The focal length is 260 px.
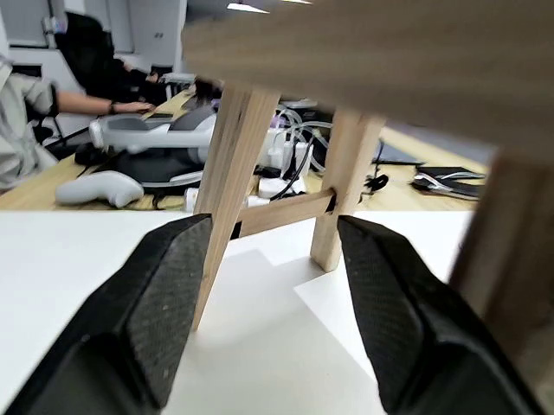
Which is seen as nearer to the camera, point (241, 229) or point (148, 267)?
point (148, 267)

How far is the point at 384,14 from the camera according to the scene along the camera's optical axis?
62 mm

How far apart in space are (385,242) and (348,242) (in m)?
0.02

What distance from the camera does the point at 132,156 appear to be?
579 mm

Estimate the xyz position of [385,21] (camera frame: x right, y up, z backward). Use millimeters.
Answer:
(26, 46, -62)

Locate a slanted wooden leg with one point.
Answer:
(220,173)

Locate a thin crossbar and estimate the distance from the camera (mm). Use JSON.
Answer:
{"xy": [281, 214], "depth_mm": 227}

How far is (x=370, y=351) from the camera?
2.91 inches

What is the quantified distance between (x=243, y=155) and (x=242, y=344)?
16.6 centimetres

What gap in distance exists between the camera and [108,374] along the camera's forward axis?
0.05m

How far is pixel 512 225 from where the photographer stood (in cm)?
6.0

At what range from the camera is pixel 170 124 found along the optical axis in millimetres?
484

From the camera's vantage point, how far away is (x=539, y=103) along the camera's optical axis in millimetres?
43

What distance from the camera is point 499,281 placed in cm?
6.1

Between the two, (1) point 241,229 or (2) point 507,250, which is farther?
(1) point 241,229

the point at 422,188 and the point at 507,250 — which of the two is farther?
the point at 422,188

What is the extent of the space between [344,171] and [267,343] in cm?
17.5

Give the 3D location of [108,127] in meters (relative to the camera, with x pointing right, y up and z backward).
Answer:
(-0.340, 0.176, -0.538)

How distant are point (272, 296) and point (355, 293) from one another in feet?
0.69
